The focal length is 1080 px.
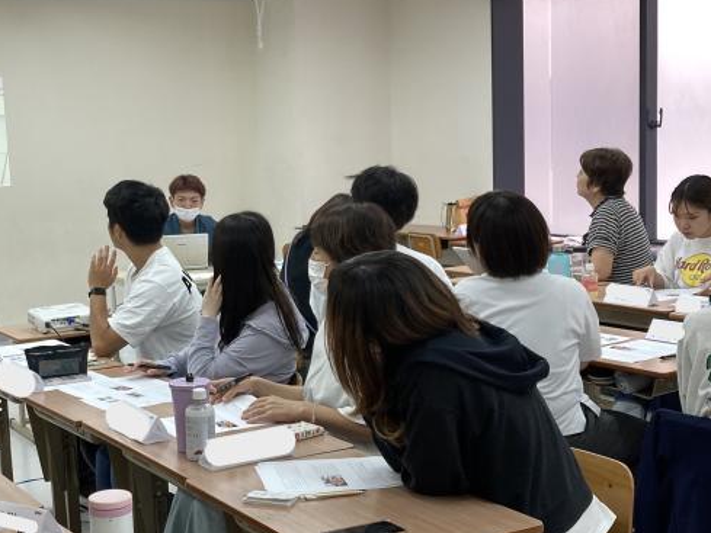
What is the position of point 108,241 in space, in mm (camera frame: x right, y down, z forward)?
(-2050, -207, 8803)

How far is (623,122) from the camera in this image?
8.40 meters

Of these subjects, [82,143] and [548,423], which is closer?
[548,423]

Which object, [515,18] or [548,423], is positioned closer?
[548,423]

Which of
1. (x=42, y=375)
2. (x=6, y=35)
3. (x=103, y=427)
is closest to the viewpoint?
(x=103, y=427)

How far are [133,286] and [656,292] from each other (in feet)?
8.28

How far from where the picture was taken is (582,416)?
3.56m

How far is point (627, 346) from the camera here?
429 cm

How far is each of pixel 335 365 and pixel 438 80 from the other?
6.99 meters

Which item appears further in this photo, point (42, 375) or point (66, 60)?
point (66, 60)

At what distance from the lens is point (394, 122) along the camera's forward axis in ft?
31.8

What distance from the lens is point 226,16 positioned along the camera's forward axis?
9.45 metres

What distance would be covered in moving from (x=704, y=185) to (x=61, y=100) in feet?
17.8

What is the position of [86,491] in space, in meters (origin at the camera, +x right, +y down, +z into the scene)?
(-1.11, 0.93, 4.33)

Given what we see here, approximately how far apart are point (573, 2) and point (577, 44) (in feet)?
1.08

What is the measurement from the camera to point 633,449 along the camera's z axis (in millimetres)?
3992

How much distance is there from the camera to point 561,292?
11.4 feet

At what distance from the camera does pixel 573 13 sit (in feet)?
28.8

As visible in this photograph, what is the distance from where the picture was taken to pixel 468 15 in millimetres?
8794

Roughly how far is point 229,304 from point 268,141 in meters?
6.15

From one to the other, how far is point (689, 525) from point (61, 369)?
221 centimetres

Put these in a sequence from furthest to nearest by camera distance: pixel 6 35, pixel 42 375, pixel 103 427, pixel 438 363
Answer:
pixel 6 35 > pixel 42 375 > pixel 103 427 > pixel 438 363

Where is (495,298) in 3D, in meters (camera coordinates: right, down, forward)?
(0.43, 0.10, 3.47)
